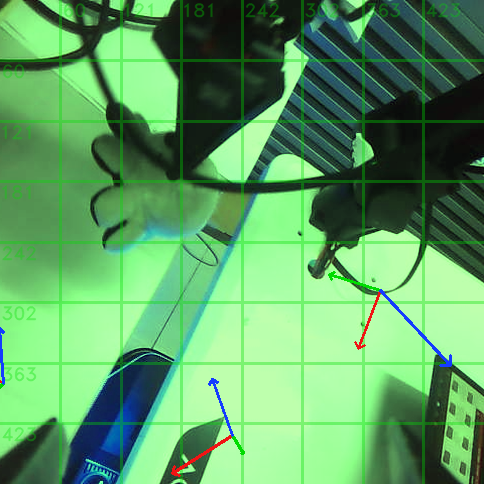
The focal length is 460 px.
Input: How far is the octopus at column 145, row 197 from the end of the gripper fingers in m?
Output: 0.186
